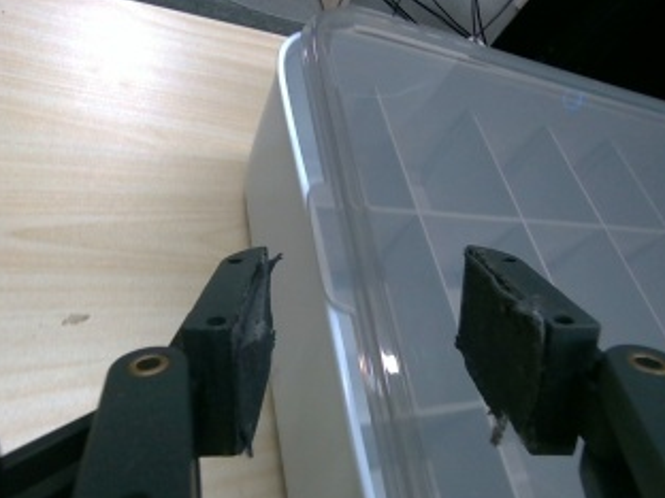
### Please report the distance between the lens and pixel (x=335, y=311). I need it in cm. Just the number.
12.7

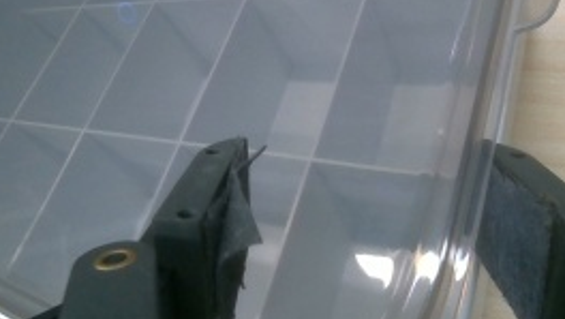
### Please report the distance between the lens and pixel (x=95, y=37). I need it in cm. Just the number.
26.1

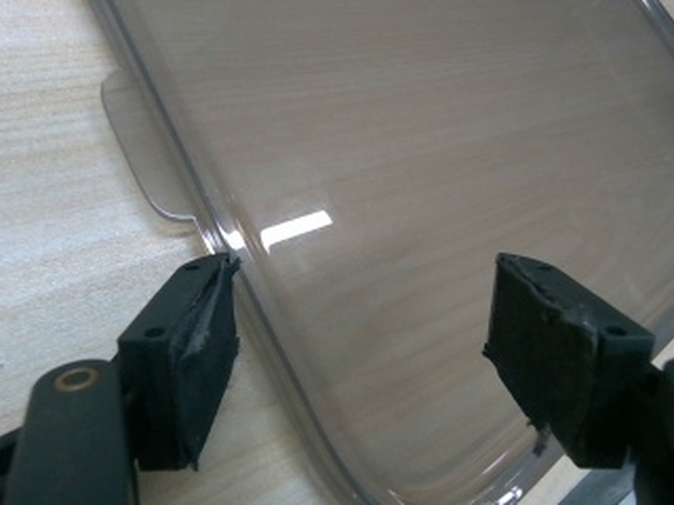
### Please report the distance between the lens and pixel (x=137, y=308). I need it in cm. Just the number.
10.2

